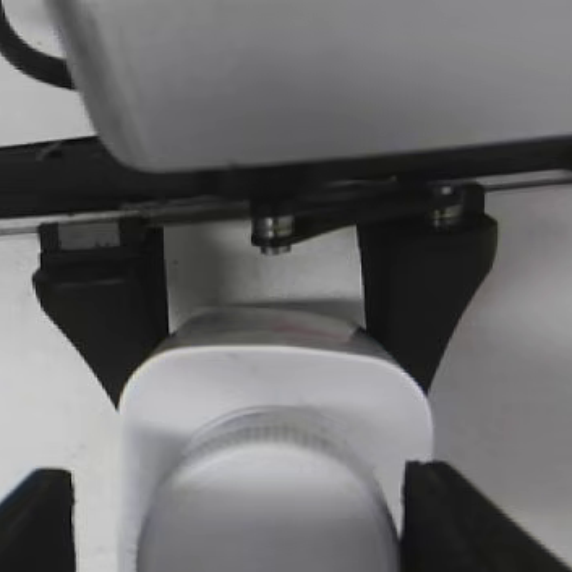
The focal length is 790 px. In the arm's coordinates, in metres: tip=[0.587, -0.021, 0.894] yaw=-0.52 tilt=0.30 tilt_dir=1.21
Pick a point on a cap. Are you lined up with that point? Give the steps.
Cap: at (266, 553)
Spot straight below the gripper: (239, 525)
Error right in the picture ≈ 0.004 m
Error up in the picture ≈ 0.000 m
Picture right, in the arm's axes = (cos(yaw), sin(yaw)) = (cos(-0.52), sin(-0.52)) = (0.868, -0.497)
Picture up, in the arm's axes = (-sin(yaw), cos(yaw)) = (0.497, 0.868)
Move = error right × picture right + error up × picture up = 0.004 × (0.868, -0.497) + 0.000 × (0.497, 0.868) = (0.003, -0.002) m
Target = tip + move = (0.587, -0.021) + (0.003, -0.002) = (0.590, -0.023) m
Distance to move = √(0.003² + (-0.002)²) = 0.004 m
Lined up (within 0.02 m)? 0.004 < 0.02, so yes
